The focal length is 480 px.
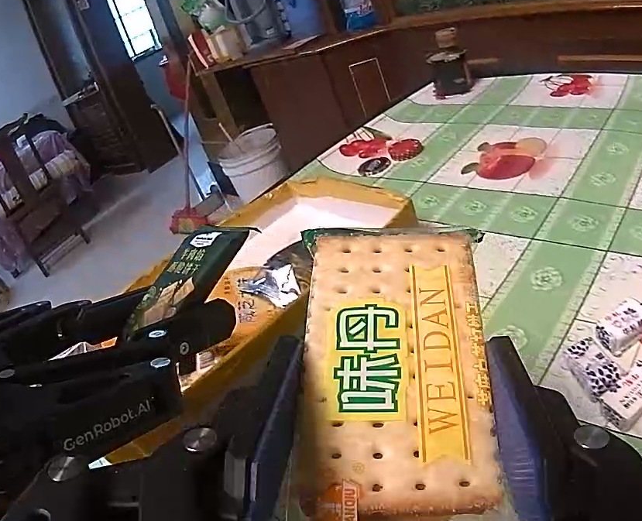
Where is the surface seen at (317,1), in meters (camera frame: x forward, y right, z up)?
(1.534, -0.036, 0.923)

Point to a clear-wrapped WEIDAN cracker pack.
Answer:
[399, 381]

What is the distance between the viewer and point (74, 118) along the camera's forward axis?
404.7 centimetres

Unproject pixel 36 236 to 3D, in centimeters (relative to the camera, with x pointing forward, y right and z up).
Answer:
(294.1, -202.9, 12.7)

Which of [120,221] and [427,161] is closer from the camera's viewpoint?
[427,161]

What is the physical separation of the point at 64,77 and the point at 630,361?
503.8cm

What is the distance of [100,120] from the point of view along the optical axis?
149.16 inches

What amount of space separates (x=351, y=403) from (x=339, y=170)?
1.532 feet

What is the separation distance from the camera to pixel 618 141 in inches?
15.49

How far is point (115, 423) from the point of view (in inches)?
5.02

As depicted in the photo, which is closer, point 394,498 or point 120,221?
point 394,498

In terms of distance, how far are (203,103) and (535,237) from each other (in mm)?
2296

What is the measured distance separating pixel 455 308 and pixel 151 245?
2.655 metres

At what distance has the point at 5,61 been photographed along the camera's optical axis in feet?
12.529

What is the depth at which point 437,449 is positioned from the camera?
0.321 feet

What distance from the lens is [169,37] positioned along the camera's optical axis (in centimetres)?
219.6

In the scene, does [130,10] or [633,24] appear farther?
[130,10]

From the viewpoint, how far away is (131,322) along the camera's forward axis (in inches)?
8.45
